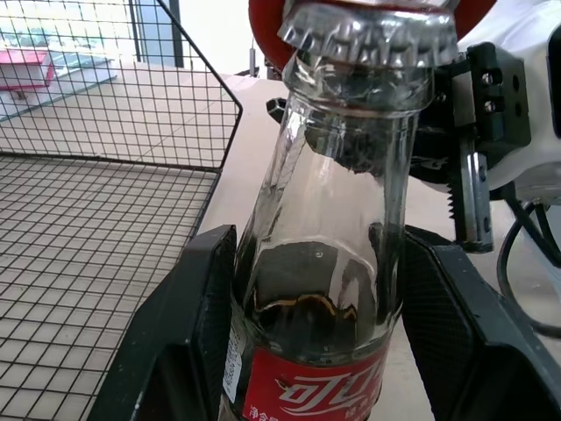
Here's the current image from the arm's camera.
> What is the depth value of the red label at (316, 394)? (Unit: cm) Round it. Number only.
8
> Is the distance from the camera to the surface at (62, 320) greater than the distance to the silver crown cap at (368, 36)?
yes
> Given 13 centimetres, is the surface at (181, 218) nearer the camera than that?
no
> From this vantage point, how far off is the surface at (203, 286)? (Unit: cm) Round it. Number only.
7
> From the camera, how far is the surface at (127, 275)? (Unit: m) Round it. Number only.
0.24
